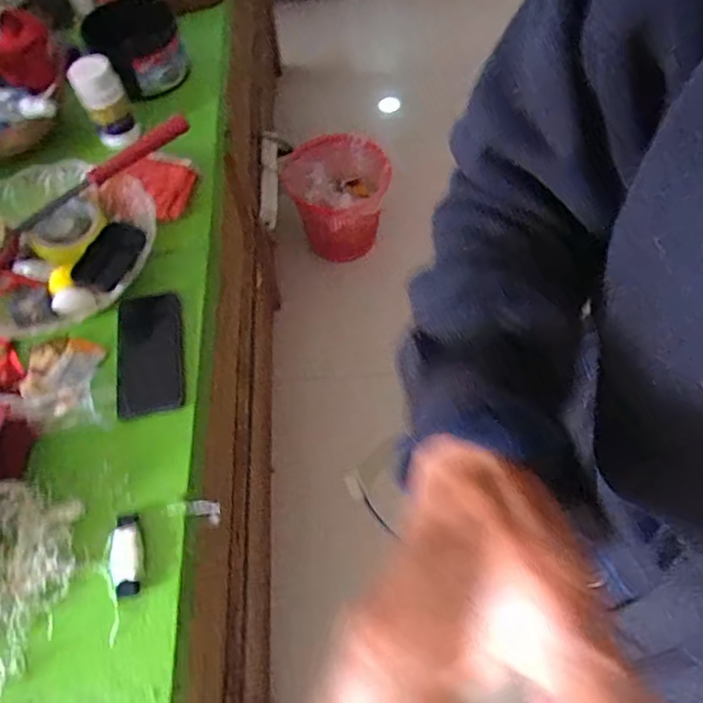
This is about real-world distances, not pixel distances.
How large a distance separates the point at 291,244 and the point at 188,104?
21.10 inches

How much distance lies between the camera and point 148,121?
37.06 inches

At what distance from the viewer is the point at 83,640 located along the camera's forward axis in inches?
21.86

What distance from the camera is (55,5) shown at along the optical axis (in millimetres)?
1419

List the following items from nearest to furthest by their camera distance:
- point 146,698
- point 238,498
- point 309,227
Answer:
point 146,698, point 238,498, point 309,227

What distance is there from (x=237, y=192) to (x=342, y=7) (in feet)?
5.758

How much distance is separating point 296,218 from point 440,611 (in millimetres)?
1350

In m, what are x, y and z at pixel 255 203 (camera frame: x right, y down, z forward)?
(-0.207, -0.317, 1.233)

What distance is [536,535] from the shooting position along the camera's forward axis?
0.153 m

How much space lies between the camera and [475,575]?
15.2cm

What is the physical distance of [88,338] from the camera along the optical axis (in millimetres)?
727

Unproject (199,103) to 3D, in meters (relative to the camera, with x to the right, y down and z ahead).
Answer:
(-0.261, -0.425, 0.982)

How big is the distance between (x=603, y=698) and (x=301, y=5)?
2399 millimetres

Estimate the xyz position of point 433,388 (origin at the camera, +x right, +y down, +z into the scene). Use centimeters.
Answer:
(3.3, 1.5, 23.1)

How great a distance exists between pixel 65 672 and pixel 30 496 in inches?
6.89

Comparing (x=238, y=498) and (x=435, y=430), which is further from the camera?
(x=238, y=498)

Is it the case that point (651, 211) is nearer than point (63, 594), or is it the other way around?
point (651, 211)

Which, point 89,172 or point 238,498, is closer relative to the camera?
point 89,172

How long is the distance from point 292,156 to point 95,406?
37.30 inches

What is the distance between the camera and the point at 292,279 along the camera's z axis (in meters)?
1.564

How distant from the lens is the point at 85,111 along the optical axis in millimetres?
882

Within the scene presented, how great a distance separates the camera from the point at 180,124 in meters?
0.814

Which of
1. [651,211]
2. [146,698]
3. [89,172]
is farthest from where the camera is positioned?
[89,172]
